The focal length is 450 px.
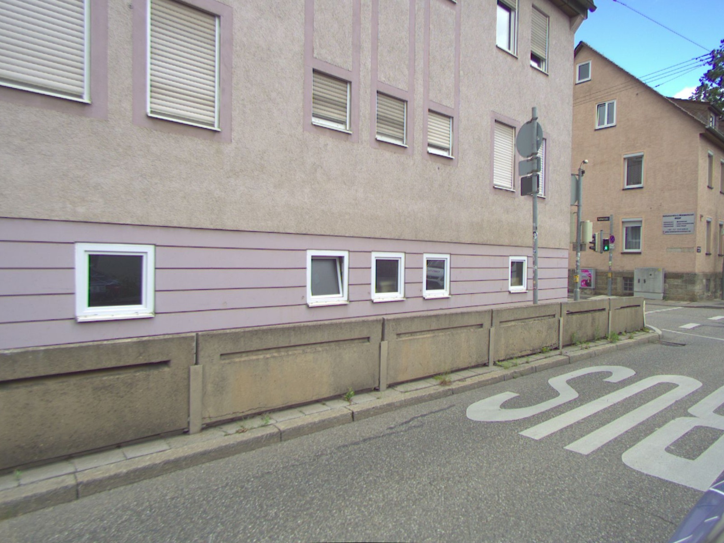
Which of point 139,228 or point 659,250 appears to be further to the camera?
point 659,250

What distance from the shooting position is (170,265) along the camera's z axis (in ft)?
17.3

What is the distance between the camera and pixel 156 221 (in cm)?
515

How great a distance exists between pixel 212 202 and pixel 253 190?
0.58 metres

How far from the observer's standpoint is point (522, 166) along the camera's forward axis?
25.6ft

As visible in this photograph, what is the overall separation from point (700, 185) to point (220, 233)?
21.7 metres

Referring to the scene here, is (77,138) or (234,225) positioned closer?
(77,138)

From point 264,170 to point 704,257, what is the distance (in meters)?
21.5

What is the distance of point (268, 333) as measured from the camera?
605 cm

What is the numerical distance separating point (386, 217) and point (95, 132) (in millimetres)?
4248

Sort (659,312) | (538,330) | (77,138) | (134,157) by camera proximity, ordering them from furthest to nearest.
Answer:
(659,312) > (538,330) > (134,157) > (77,138)

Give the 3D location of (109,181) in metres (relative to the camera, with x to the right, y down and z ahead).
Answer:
(-2.72, -0.93, 4.83)

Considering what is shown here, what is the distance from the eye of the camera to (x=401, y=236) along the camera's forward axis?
25.4 ft

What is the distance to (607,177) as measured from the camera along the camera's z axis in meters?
22.2

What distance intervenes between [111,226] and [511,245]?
7845mm

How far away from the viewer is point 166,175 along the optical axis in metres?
5.19

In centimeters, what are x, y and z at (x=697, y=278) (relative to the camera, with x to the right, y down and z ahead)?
(1456, 27, 1947)

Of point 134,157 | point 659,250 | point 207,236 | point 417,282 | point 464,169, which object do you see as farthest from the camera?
point 659,250

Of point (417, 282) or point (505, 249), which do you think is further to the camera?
point (505, 249)

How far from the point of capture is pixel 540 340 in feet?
24.0

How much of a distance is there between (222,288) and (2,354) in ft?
7.36

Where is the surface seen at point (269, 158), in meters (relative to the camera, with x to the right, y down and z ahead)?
(-1.25, -1.46, 6.04)

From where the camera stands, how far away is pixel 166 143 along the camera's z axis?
17.0ft
